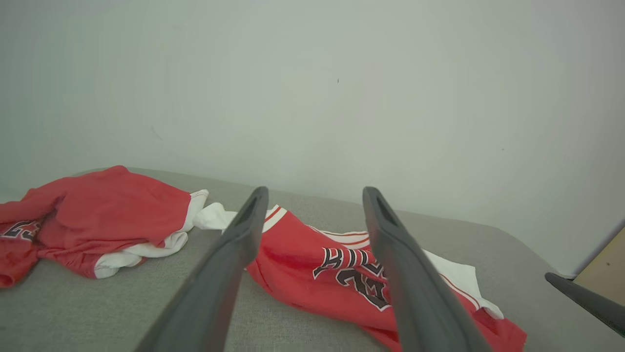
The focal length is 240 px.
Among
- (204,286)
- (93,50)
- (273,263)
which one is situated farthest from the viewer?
(93,50)

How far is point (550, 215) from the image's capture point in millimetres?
860

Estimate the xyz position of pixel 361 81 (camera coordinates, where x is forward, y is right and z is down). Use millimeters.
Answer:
(569, 123, -210)

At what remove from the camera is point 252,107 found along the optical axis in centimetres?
55.8

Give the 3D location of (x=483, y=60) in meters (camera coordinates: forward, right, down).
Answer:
(0.589, 0.442, -0.278)

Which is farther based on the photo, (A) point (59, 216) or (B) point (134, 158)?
(B) point (134, 158)

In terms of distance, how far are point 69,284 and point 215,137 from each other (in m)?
0.40

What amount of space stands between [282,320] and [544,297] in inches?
19.01

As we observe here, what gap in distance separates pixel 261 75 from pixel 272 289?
453 mm

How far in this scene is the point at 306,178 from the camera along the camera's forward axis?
2.141 ft

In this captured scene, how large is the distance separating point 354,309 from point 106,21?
667mm

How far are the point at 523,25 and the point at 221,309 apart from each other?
85.5cm

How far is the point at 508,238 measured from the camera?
1.966ft

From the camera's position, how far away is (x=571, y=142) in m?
0.73

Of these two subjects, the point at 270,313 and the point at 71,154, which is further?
the point at 71,154

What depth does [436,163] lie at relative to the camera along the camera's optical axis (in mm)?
691

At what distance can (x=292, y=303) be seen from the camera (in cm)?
23.1

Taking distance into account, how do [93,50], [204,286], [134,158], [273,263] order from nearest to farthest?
[204,286] → [273,263] → [93,50] → [134,158]

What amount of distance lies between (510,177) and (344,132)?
593 millimetres

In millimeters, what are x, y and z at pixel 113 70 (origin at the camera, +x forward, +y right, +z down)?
(488, -420, -211)

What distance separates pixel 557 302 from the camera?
0.40 metres

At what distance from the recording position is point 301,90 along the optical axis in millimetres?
558
